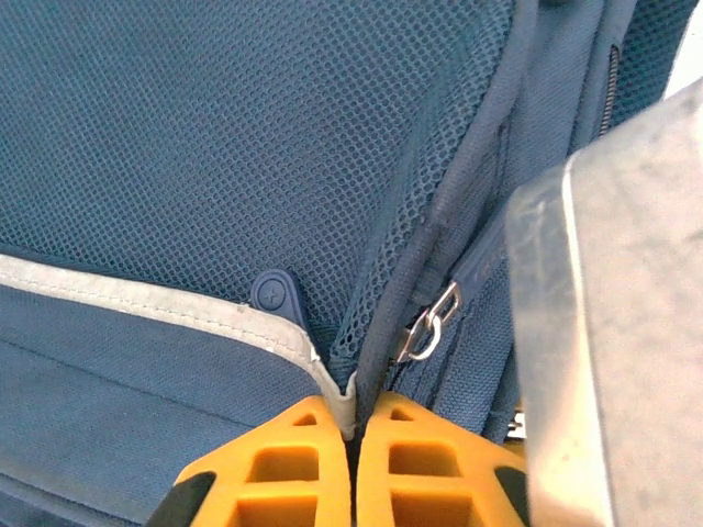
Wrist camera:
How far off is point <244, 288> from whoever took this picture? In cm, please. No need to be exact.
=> 12 cm
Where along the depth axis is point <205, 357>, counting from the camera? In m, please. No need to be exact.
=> 0.13 m
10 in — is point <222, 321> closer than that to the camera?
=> Yes
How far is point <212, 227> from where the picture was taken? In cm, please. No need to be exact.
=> 13 cm
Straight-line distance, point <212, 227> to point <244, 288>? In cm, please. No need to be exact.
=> 2 cm
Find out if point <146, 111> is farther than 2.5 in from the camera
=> Yes
